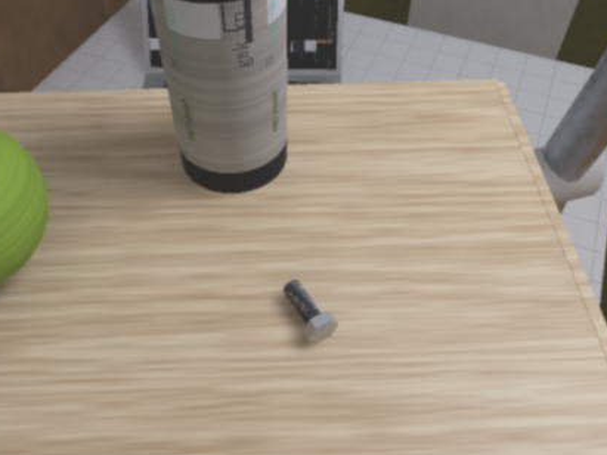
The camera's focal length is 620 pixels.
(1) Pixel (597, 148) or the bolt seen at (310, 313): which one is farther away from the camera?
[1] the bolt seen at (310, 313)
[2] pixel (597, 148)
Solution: 2
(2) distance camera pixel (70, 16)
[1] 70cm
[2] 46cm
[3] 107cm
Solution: 3
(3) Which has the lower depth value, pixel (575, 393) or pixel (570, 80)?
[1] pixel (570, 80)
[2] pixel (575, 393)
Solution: 2
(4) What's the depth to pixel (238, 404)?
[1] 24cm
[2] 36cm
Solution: 1
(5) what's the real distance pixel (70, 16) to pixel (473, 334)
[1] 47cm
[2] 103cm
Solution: 2
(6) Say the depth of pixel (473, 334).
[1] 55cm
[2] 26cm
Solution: 2
